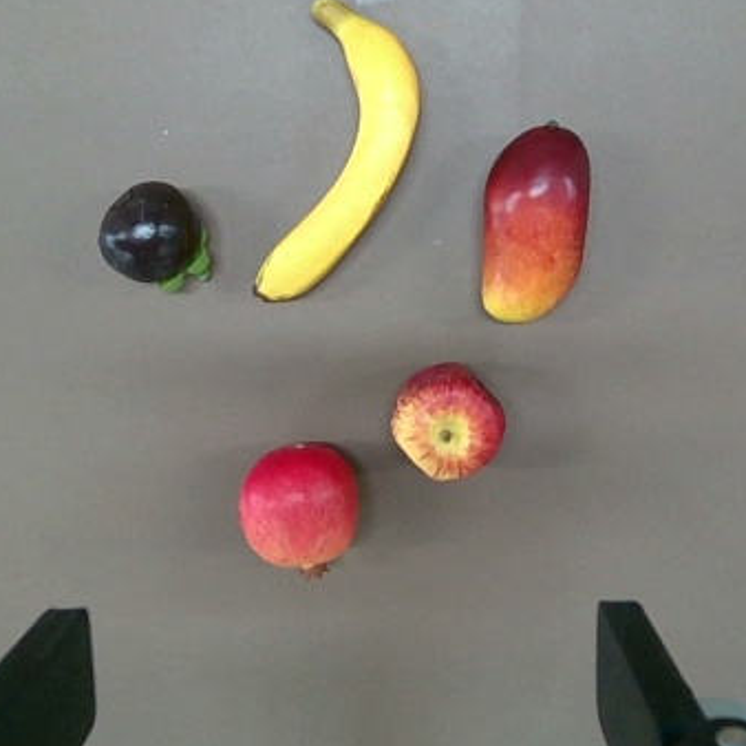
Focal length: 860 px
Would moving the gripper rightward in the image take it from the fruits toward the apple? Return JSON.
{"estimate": "yes"}
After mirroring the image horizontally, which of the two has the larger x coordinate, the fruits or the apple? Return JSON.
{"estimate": "the fruits"}
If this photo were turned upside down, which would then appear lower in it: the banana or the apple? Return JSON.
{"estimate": "the banana"}
